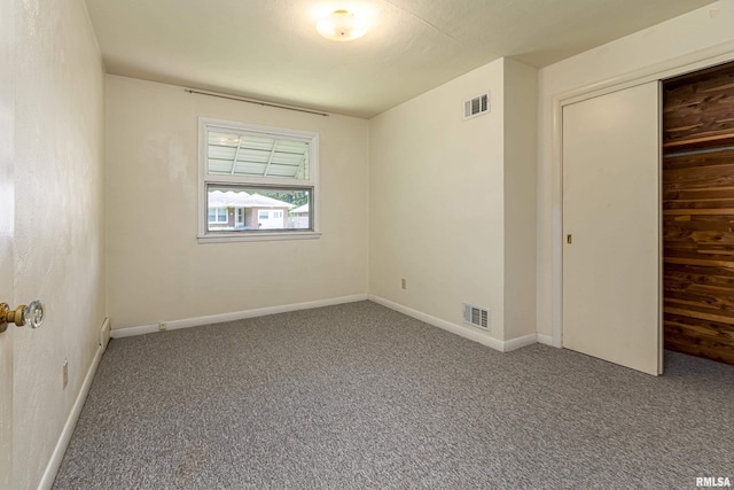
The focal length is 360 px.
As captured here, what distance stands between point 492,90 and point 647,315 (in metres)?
2.14

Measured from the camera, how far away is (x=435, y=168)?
376cm

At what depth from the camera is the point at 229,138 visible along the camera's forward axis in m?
3.99

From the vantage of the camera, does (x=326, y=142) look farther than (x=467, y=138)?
Yes

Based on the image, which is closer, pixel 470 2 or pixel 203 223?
pixel 470 2

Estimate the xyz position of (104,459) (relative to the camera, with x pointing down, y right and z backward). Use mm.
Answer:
(1006, -1229, -1686)

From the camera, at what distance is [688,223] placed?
2.96m

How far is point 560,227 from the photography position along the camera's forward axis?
3094mm

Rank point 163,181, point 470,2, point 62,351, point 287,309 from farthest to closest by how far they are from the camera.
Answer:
1. point 287,309
2. point 163,181
3. point 470,2
4. point 62,351

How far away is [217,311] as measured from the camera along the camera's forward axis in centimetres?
394

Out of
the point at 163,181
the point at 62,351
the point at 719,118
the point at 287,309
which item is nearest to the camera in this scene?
the point at 62,351

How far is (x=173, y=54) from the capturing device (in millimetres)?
2924

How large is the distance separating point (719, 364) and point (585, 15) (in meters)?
2.78

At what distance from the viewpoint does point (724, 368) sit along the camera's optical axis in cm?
269

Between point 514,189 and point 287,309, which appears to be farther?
point 287,309

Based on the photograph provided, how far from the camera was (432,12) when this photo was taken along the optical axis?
2.34 metres

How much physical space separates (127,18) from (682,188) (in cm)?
439

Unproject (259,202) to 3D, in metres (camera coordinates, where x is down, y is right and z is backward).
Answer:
(-0.50, -1.27, -4.25)

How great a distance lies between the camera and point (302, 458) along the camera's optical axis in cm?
170

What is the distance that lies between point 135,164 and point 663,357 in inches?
193

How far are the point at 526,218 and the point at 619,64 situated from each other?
1316 millimetres

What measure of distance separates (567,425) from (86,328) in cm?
303

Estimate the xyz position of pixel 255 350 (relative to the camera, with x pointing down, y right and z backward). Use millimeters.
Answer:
(906, -960, -3086)
